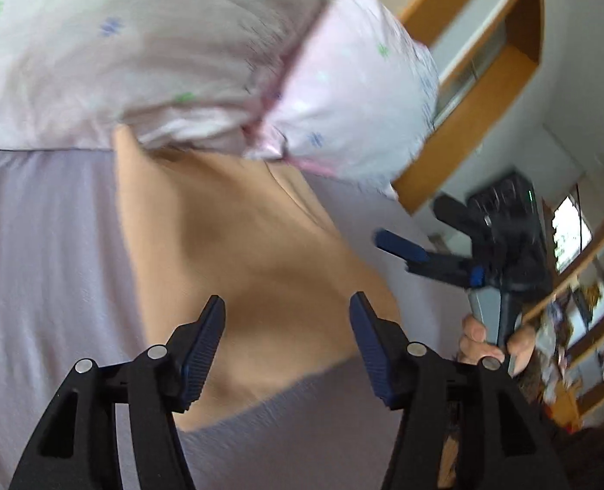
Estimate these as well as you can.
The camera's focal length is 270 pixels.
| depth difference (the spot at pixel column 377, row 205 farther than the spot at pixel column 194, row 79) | 38.8 cm |
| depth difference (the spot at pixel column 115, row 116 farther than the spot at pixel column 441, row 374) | 12.4 cm |
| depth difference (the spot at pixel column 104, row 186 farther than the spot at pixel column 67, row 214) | 4.0 cm |
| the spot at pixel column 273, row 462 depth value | 14.0 cm |
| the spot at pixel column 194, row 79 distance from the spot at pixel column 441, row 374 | 30.6 cm |
